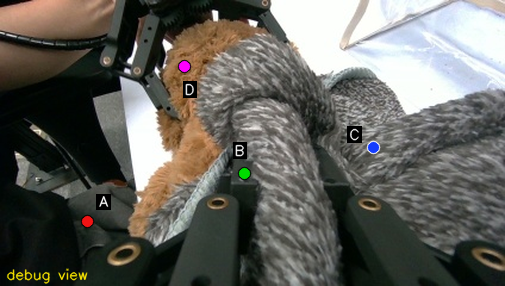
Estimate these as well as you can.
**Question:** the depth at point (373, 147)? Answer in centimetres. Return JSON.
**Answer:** {"result_cm": 10.4}

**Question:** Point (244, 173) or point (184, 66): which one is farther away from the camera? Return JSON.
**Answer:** {"result": "point (184, 66)"}

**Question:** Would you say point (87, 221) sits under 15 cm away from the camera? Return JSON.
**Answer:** {"result": false}

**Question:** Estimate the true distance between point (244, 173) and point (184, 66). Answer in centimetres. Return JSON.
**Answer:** {"result_cm": 13.2}

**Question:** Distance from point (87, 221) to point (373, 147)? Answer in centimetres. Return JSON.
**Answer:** {"result_cm": 38.4}

